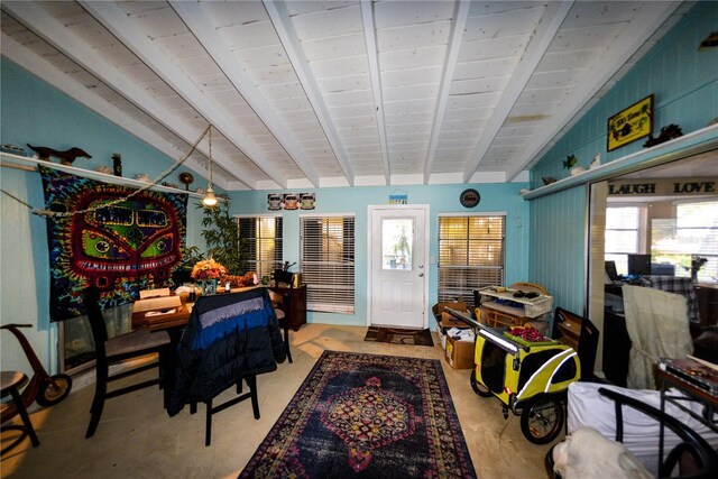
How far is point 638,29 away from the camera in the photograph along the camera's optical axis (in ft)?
5.04

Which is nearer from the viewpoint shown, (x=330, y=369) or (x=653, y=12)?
(x=653, y=12)

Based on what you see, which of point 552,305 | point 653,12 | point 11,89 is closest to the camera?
point 653,12

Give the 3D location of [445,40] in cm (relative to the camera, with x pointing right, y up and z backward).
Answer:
(63, 143, -170)

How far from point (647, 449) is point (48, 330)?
4.79m

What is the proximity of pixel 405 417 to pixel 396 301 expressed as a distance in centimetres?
216

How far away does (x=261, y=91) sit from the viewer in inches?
85.8

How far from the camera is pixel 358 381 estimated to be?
250 cm

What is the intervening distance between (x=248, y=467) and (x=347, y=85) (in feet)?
9.92

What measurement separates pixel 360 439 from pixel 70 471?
1936mm

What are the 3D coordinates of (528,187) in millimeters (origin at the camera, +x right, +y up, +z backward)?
(2696, 819, -3732)

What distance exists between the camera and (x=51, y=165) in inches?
85.1

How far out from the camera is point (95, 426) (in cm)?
186

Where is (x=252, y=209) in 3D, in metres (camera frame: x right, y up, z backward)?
(-2.03, 0.58, -4.50)

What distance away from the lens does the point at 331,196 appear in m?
4.24

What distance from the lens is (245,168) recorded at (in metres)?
3.97

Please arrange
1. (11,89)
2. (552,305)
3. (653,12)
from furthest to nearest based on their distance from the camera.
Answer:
(552,305), (11,89), (653,12)

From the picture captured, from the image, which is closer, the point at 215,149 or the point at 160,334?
the point at 160,334

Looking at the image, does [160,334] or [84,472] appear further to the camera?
[160,334]

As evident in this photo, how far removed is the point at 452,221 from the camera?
395 centimetres

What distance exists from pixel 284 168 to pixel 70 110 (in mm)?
2288

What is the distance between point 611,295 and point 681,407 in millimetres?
1282

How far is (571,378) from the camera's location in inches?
71.7
